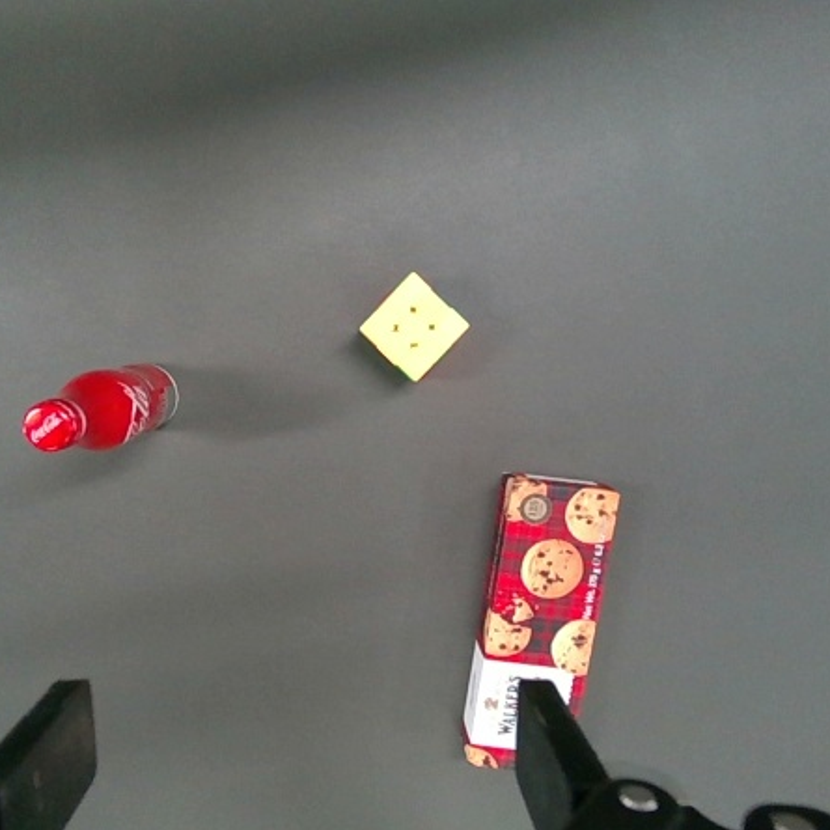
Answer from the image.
tcp to the bottle along the approach axis, how far
(in meters) 0.298 m ahead.
how far left-right is the bottle relative to the hand
(in meters) Looks like 0.138 m to the left.
Does pointing the jaws straight at the bottle require an upward or a downward shift in the gripper camera image? Shift up.
